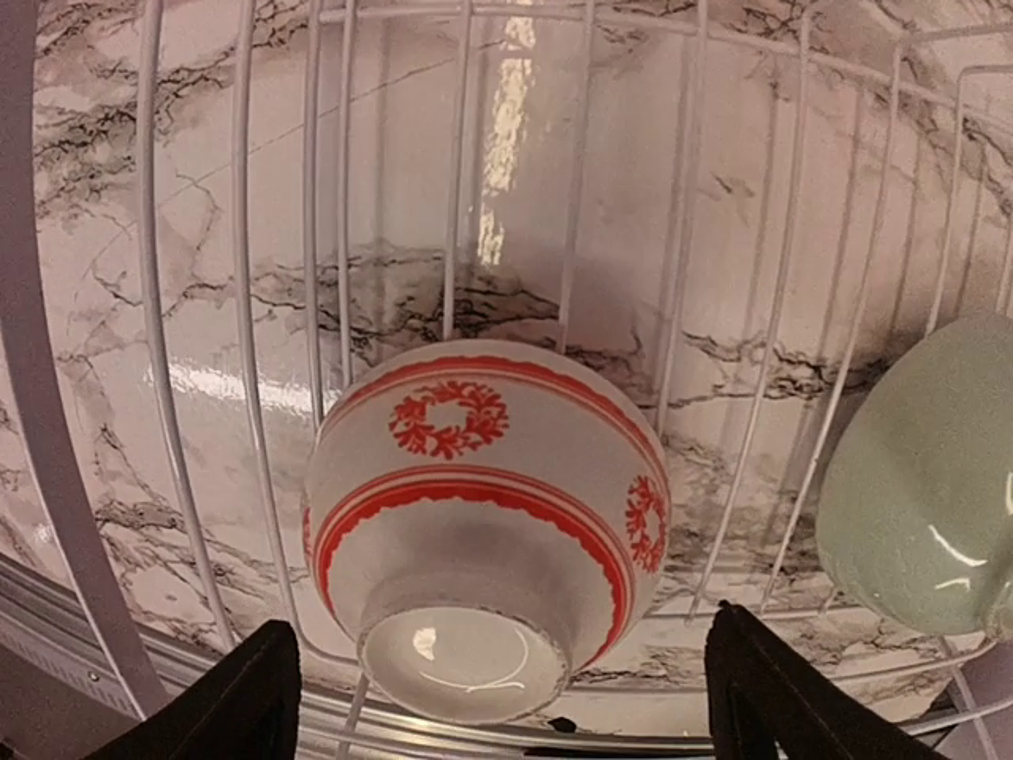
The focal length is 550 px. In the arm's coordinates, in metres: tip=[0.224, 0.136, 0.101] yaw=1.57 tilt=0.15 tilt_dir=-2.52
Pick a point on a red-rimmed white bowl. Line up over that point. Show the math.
Red-rimmed white bowl: pixel (485, 529)
Spot straight below the gripper: (502, 621)
Offset right in the picture: about -0.005 m
Offset up in the picture: about 0.014 m
Picture right, in the arm's axes = (cos(yaw), sin(yaw)) = (cos(1.57), sin(1.57)) = (0.001, 1.000)
Picture up, in the arm's axes = (-sin(yaw), cos(yaw)) = (-1.000, 0.001)
Move = offset right * picture right + offset up * picture up = -0.005 * (0.001, 1.000) + 0.014 * (-1.000, 0.001) = (-0.014, -0.005) m
New position = tip + move = (0.224, 0.136) + (-0.014, -0.005) = (0.210, 0.131) m
Distance to move = sqrt((-0.014)^2 + (-0.005)^2) = 0.015 m
Lined up before the move (within 0.02 m)? 0.015 < 0.02, so yes
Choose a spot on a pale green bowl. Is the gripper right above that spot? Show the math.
Pale green bowl: pixel (920, 491)
Spot straight below the gripper: (502, 621)
Offset right in the picture: about 0.119 m
Offset up in the picture: about 0.006 m
Picture right, in the arm's axes = (cos(yaw), sin(yaw)) = (cos(1.57), sin(1.57)) = (0.001, 1.000)
Picture up, in the arm's axes = (-sin(yaw), cos(yaw)) = (-1.000, 0.001)
Move = offset right * picture right + offset up * picture up = 0.119 * (0.001, 1.000) + 0.006 * (-1.000, 0.001) = (-0.006, 0.119) m
New position = tip + move = (0.224, 0.136) + (-0.006, 0.119) = (0.218, 0.255) m
Distance to move = sqrt((-0.006)^2 + 0.119^2) = 0.119 m
Lined up (within 0.02 m)? 0.119 >= 0.02, so no
